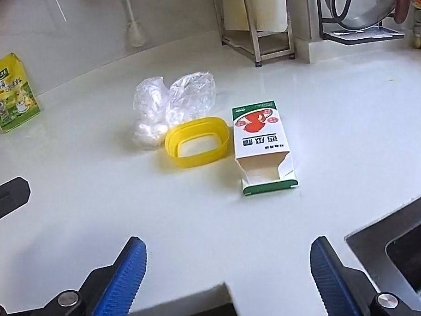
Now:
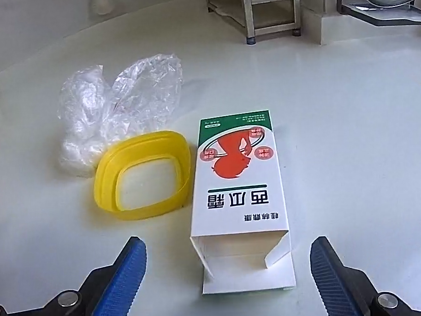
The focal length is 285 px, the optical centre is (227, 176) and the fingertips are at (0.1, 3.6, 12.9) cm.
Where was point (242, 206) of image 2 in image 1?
[263, 143]
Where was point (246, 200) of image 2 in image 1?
[265, 140]
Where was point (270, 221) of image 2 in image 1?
[279, 148]
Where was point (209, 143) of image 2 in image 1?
[240, 118]
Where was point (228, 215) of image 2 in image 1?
[255, 147]
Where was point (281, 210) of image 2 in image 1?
[284, 143]
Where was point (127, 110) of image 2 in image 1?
[181, 106]
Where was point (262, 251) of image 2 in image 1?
[276, 165]
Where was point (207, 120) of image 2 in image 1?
[236, 108]
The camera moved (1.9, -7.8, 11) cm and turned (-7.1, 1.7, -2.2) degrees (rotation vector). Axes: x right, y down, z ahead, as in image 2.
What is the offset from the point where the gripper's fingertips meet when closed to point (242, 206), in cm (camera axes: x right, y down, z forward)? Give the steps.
Match in image 1: (263, 143)
Lens distortion: small
Corrected for the turn = (263, 143) rotated by (7.1, -1.7, 2.2) degrees = (257, 108)
Disparity in y = 108 - 206 = -98 px
Pixels from centre = 108 - 176 = -68 px
Depth = (focal length · move down - pixels from centre · move ahead) / disparity = (285 · (-7.8) - (-68) · 11) / (-98) = (-2223 - (-748)) / (-98) = -1475 / (-98) = 15.1 cm
Right of the camera = (x - centre x) · depth / focal length = (242 - 227) · 15.1 / 285 = 0.8 cm
Down from the camera = (y - centre y) · depth / focal length = (206 - 176) · 15.1 / 285 = 1.6 cm
From the fingertips = (right, down, depth) - fingertips = (0.8, 1.6, 15.1) - (0.1, 3.6, 12.9) = (0.7, -2.0, 2.2) cm
If I closed now, would that point be between the fingertips? no
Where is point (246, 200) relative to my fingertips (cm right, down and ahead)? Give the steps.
Match in image 1: (265, 140)
Lens distortion: small
Corrected for the turn = (265, 140) rotated by (7.1, -1.7, 2.2) degrees = (259, 105)
Disparity in y = 105 - 200 = -95 px
Pixels from centre = 105 - 176 = -71 px
Depth = (focal length · move down - pixels from centre · move ahead) / disparity = (285 · (-7.8) - (-71) · 11) / (-95) = (-2223 - (-781)) / (-95) = -1442 / (-95) = 15.2 cm
Right of the camera = (x - centre x) · depth / focal length = (246 - 227) · 15.2 / 285 = 1.0 cm
Down from the camera = (y - centre y) · depth / focal length = (200 - 176) · 15.2 / 285 = 1.3 cm
From the fingertips = (right, down, depth) - fingertips = (1.0, 1.3, 15.2) - (0.1, 3.6, 12.9) = (0.9, -2.3, 2.3) cm
If I closed now, would that point be between the fingertips? no
